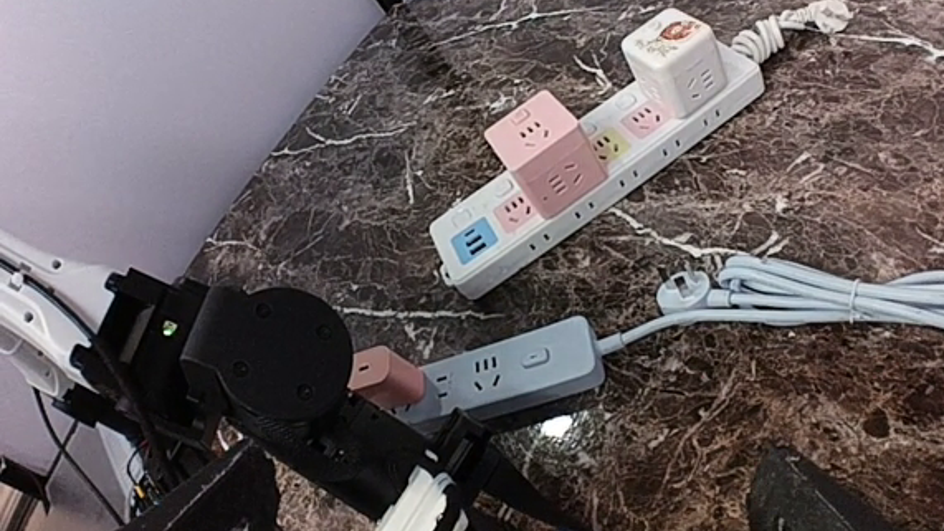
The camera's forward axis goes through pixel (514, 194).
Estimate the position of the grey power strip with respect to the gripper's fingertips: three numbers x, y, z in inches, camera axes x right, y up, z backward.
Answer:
(1.0, -2.1, -10.0)
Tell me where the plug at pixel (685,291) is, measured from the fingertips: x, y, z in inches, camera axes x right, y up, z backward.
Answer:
(4.2, -0.3, -9.5)
